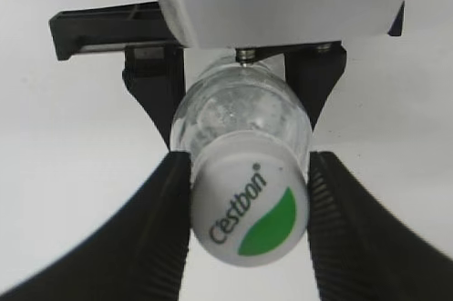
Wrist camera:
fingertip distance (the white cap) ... 0.7 cm.
